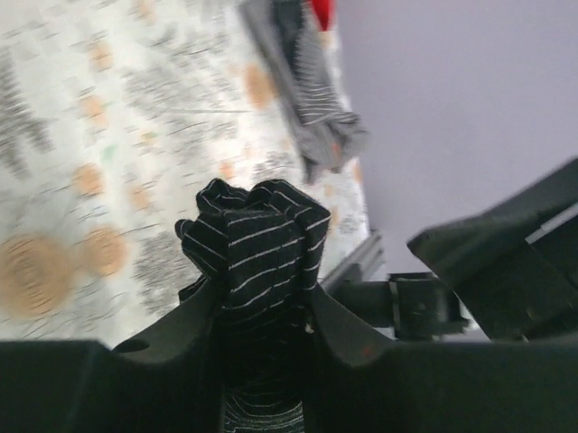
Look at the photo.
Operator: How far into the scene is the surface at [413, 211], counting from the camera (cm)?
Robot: 79.0 cm from the camera.
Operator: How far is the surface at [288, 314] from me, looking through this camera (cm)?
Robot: Approximately 10.0 cm.
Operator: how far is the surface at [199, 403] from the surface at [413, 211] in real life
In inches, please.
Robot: They're about 30.3 in apart.
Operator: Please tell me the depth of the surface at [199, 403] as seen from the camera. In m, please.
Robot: Roughly 0.068 m from the viewpoint.
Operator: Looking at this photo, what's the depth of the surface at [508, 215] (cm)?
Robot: 20.5 cm.
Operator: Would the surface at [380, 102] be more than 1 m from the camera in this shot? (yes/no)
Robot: no
